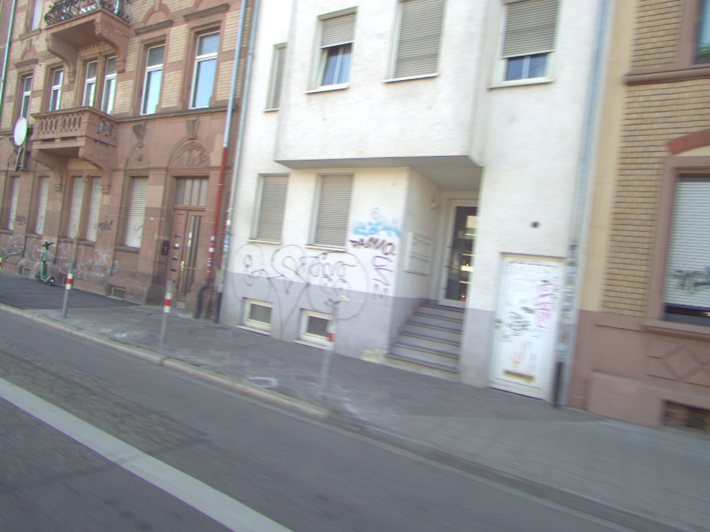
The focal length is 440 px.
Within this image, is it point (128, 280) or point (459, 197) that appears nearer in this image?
point (459, 197)

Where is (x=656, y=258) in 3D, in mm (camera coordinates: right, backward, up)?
(4039, -5847, 98)

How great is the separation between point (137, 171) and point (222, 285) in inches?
184

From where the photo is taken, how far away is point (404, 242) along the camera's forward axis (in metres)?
7.90

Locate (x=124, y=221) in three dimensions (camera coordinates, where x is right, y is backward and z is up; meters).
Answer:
(-6.51, -12.42, 1.22)

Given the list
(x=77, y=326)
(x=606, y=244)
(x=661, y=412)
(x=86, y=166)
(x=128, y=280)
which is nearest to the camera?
(x=661, y=412)

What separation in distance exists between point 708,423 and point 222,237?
9.33 metres

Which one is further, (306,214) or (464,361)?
(306,214)

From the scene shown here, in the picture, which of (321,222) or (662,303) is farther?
(321,222)

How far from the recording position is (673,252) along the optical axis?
5.89 m

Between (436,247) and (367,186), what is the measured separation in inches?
82.3

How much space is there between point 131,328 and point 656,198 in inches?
350

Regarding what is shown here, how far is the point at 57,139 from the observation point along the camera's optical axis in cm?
1271

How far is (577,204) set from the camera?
6.39 metres

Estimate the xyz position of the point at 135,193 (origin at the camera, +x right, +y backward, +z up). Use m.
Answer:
(-6.24, -12.50, 1.97)

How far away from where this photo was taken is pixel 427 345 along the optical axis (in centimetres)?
785

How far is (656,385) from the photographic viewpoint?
574 centimetres

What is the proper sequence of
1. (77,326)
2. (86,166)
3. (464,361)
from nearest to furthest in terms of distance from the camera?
(464,361), (77,326), (86,166)

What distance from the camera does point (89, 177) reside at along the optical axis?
13.5m

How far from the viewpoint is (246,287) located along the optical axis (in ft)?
31.6

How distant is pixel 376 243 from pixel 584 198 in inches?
134

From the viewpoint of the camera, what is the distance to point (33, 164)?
596 inches

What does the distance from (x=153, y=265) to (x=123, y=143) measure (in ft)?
12.3
